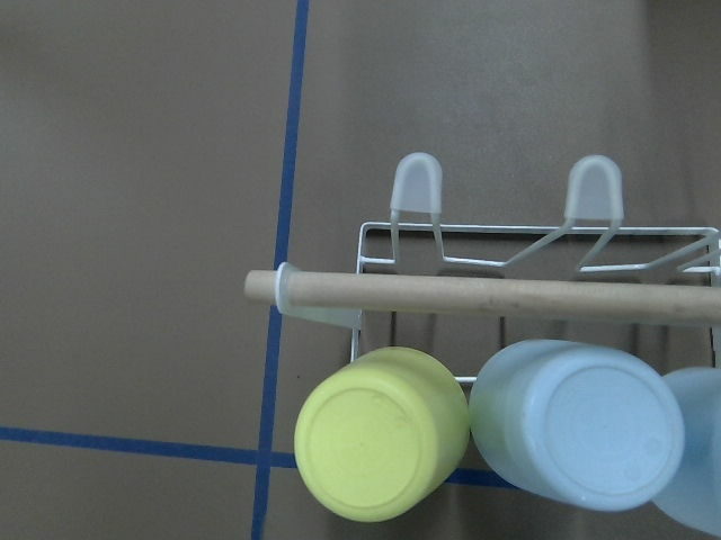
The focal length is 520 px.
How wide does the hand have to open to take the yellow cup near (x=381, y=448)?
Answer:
5.7 centimetres
